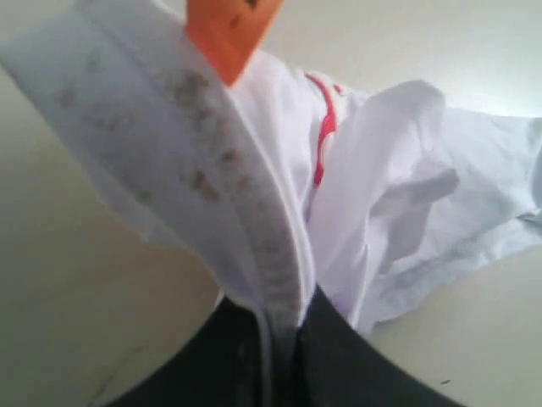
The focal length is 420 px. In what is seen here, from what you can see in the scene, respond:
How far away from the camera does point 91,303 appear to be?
9.52 inches

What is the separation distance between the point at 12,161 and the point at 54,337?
0.099 m

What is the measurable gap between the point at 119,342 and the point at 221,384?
0.210m

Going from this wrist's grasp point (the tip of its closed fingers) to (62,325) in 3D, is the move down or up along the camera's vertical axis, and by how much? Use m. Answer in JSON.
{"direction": "down", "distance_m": 0.046}

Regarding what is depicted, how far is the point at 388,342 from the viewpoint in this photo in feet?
1.164

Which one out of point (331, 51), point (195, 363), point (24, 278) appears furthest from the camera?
point (331, 51)

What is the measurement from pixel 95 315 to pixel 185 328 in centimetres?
5.6

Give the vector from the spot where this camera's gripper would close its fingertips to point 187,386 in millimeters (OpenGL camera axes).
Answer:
(-14, 2, 56)

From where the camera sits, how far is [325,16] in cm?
37.5

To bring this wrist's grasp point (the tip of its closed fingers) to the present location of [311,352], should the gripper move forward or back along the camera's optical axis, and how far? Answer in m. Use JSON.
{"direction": "back", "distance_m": 0.046}

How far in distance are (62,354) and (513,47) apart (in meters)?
0.607

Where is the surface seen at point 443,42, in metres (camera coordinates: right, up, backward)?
(0.194, 0.158, -0.468)

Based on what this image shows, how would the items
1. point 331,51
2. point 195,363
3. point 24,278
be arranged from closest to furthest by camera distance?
point 195,363 → point 24,278 → point 331,51

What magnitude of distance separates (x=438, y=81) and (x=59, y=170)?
15.06 inches

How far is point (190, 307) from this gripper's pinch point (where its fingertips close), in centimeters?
16.8

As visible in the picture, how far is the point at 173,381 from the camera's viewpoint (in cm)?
6.5

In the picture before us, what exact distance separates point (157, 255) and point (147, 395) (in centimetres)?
21.3

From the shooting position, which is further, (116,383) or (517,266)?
(517,266)

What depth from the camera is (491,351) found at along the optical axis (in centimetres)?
42.4

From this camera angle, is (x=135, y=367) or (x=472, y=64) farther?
(x=472, y=64)

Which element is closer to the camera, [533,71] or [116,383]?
[116,383]

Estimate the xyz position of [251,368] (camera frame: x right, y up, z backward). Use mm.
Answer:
(-3, -30, -70)

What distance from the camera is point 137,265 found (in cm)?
25.8

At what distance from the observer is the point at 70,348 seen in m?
0.233

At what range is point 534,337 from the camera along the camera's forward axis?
469 mm

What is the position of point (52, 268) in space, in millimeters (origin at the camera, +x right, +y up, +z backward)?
(-120, -46, -234)

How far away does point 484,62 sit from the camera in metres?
0.508
